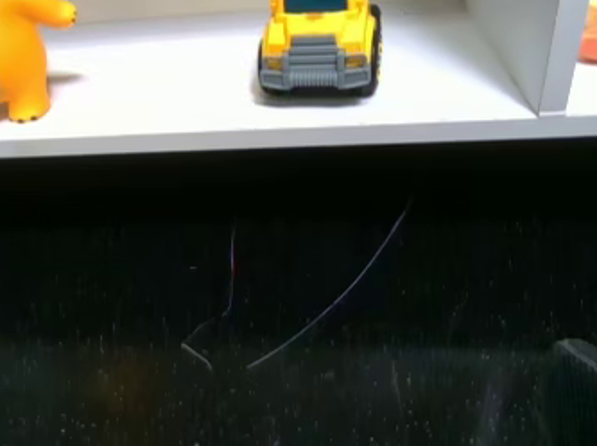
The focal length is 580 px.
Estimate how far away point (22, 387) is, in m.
0.297
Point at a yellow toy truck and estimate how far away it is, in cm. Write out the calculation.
Location: (321, 40)
Endpoints: (271, 11), (378, 19)
Span in pixels = √((378 − 271)² + (19 − 11)²) = 107 px
Actual span ≈ 5.5 cm
Depth = focal length × actual span ÷ span in pixels = 580 × 5.5 ÷ 107 = 29.8 cm
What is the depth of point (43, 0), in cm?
32.0
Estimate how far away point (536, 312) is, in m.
0.300
